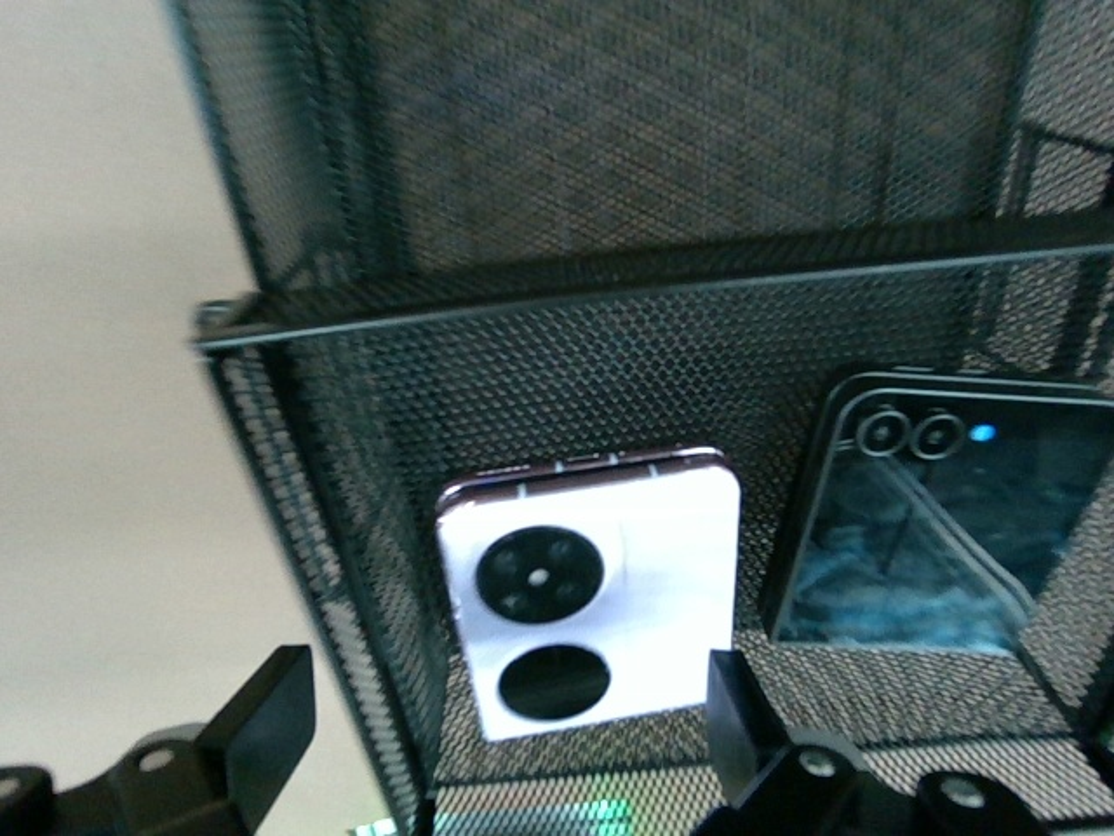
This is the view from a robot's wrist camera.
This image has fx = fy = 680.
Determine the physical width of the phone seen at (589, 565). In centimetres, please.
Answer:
7.5 cm
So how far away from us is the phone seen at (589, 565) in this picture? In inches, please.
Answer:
6.7 in
